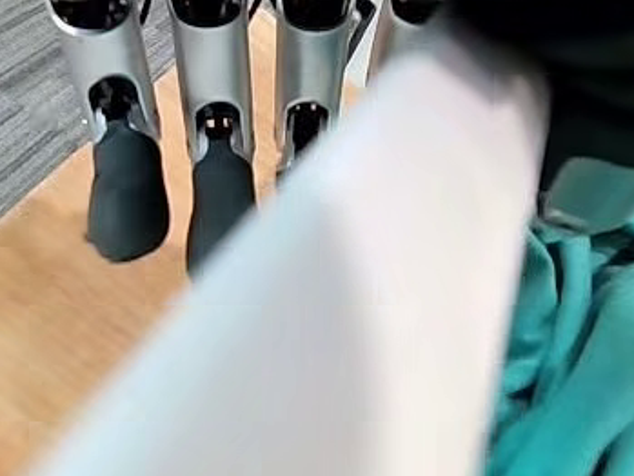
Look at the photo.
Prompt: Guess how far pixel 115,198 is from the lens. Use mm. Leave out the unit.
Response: 120

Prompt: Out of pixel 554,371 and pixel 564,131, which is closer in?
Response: pixel 564,131

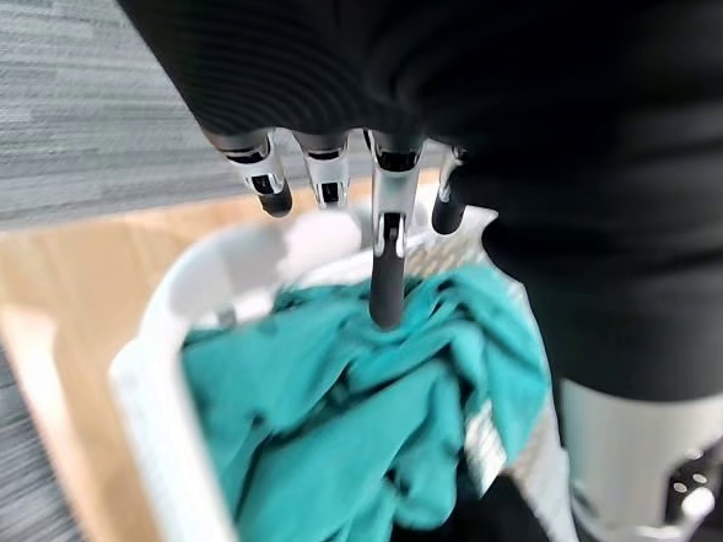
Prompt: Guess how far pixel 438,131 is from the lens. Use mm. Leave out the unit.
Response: 66

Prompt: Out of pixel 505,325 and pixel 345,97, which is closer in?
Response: pixel 345,97

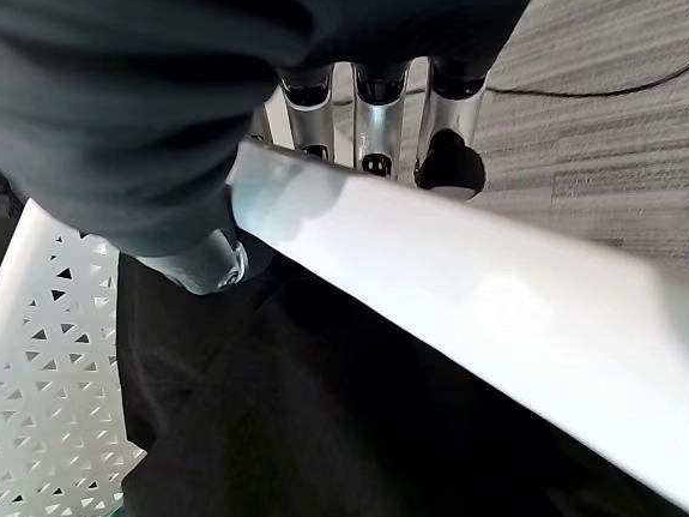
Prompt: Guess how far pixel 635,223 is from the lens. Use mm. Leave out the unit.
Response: 528

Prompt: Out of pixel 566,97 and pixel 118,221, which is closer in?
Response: pixel 118,221

